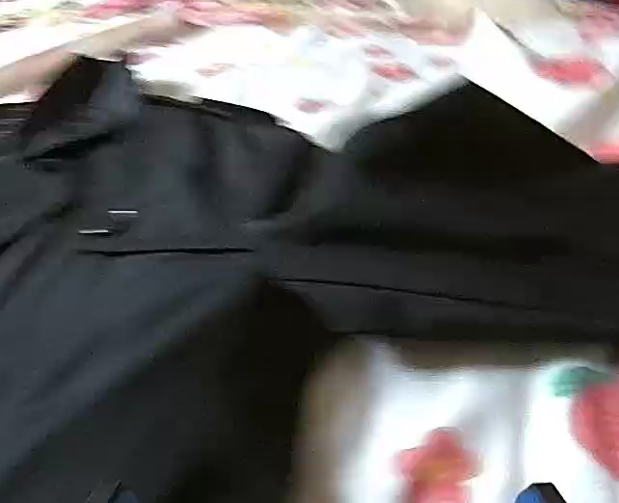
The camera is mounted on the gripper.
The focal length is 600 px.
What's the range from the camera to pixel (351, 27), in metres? 0.655 m.
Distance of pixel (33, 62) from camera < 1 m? Yes.
